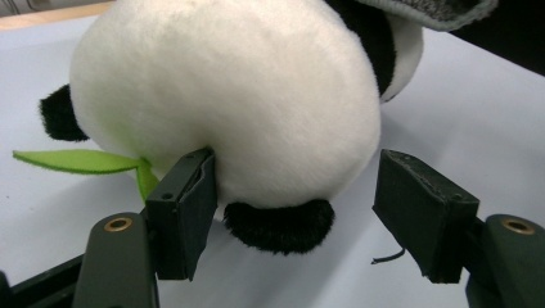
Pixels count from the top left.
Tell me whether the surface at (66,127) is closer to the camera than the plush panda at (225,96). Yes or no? No.
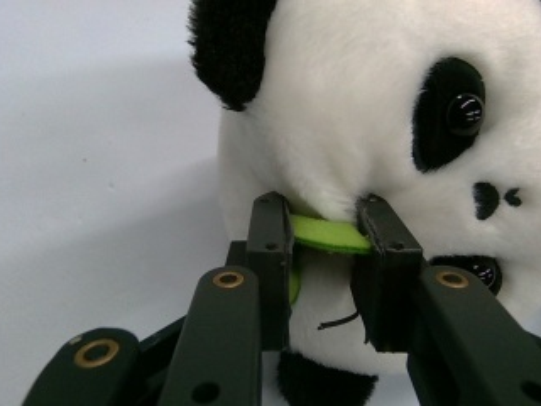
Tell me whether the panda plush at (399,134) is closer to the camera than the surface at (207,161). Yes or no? Yes.
